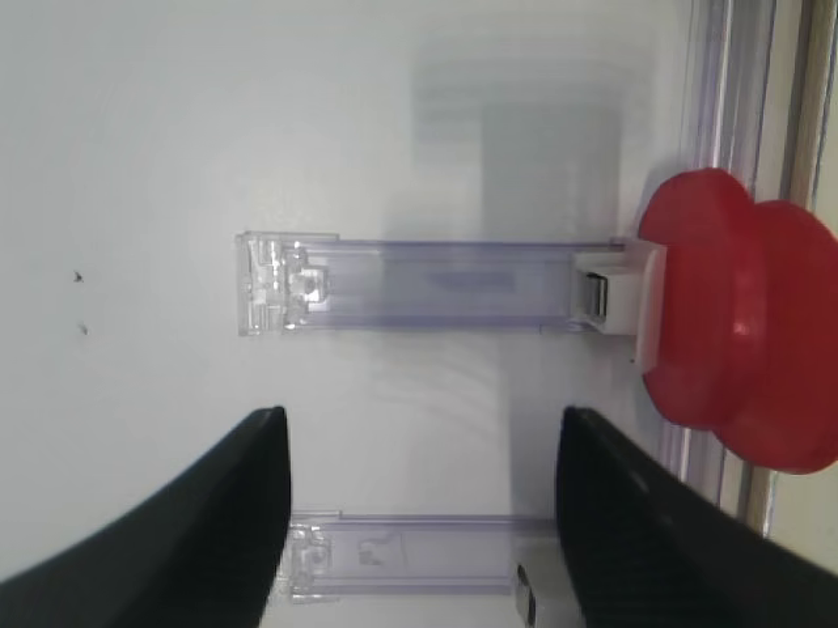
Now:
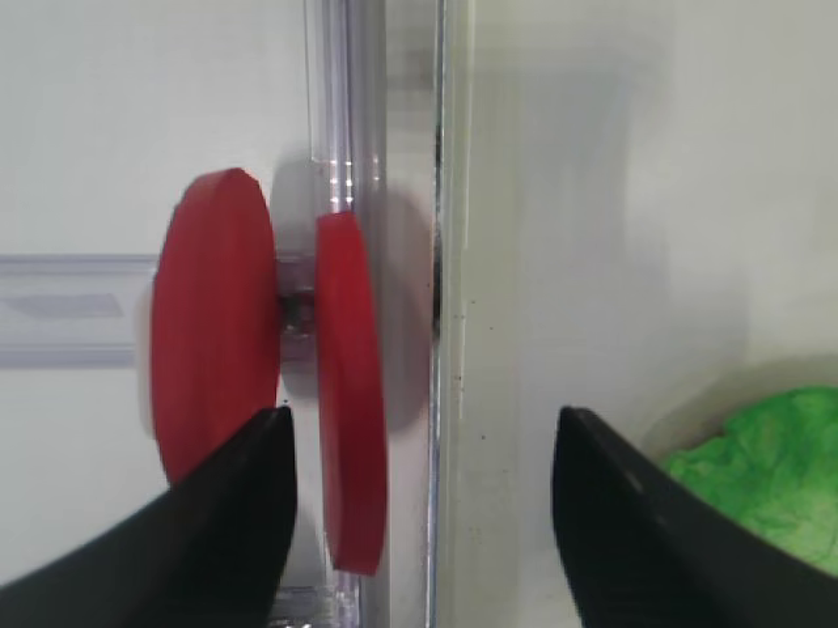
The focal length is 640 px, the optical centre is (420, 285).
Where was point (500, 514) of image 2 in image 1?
hidden
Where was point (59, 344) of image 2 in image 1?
[465, 311]
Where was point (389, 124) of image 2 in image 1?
[742, 139]
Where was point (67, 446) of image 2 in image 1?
[460, 393]
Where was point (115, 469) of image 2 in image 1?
[495, 412]
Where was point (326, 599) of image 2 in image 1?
hidden
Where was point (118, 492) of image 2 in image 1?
[495, 431]
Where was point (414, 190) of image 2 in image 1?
[757, 190]
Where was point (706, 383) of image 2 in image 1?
out of view
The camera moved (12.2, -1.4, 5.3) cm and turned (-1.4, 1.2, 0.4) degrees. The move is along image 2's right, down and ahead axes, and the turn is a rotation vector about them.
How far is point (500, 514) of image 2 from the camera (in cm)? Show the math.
Same point in image 1: hidden, so can't triangulate
Depth by eye ~ 21.5 cm
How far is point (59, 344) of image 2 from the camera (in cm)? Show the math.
Same point in image 1: (465, 311)
Lens distortion: small
Corrected for the turn = (465, 311) rotated by (1.4, -1.2, -0.4) degrees = (452, 295)
Parallax in x = 452 - 59 = 393 px
Pixels from centre = 452 - 420 = 32 px
Depth = (focal length * move right - pixels from centre * move ahead) / parallax = (640 * 12.2 - 32 * 5.3) / 393 = (7808 - 169.6) / 393 = 7638.4 / 393 = 19.4 cm
